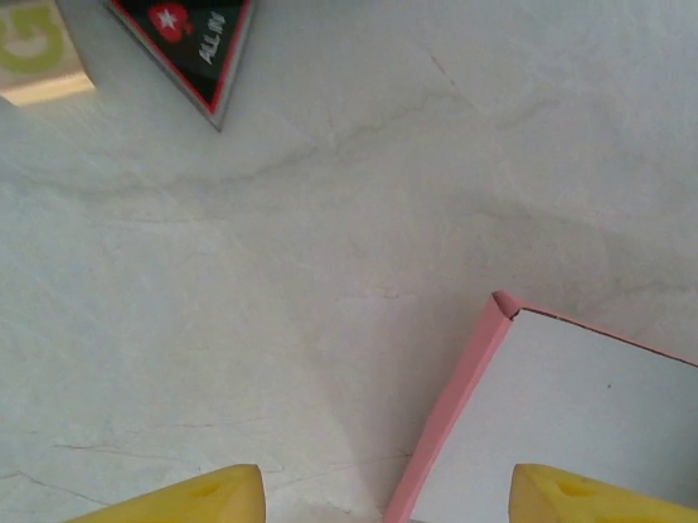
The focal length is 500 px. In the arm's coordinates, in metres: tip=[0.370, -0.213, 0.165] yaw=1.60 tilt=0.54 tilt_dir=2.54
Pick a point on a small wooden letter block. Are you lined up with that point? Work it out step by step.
Small wooden letter block: at (33, 62)
Spot straight below the gripper: (281, 373)
Gap right in the image ~ -0.091 m
Gap up in the image ~ 0.123 m
Image right, in the arm's axes = (cos(yaw), sin(yaw)) = (cos(1.60), sin(1.60)) = (-0.029, 1.000)
Image up, in the arm's axes = (-sin(yaw), cos(yaw)) = (-1.000, -0.029)
Move = gap right * image right + gap up * image up = -0.091 * (-0.029, 1.000) + 0.123 * (-1.000, -0.029) = (-0.120, -0.095) m
Target = tip + move = (0.370, -0.213) + (-0.120, -0.095) = (0.250, -0.308) m
Length of the move = sqrt((-0.120)**2 + (-0.095)**2) = 0.153 m
Lined up (within 0.02 m)? 0.153 >= 0.02, so no
